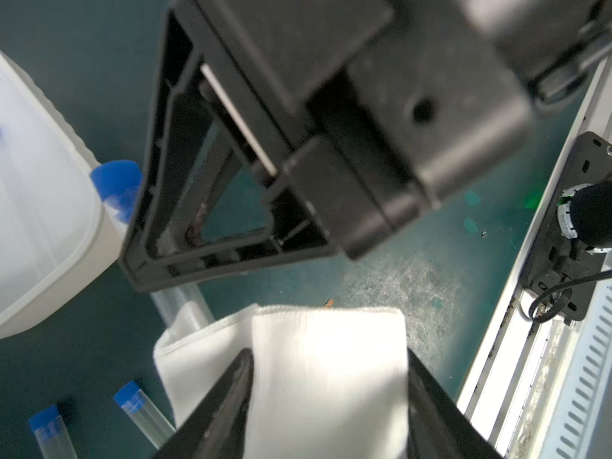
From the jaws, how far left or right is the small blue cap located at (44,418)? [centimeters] left 21.9
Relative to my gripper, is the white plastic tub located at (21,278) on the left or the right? left
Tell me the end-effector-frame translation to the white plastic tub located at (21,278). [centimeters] left 25.7, down 5.1, forward 11.2
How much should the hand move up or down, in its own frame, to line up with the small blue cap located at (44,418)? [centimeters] down 13.1
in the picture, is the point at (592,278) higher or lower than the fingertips Higher
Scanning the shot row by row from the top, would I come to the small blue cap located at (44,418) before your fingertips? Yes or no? No
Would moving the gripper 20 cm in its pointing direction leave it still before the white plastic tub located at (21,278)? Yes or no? No
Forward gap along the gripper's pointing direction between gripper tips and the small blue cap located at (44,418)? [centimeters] 5.2
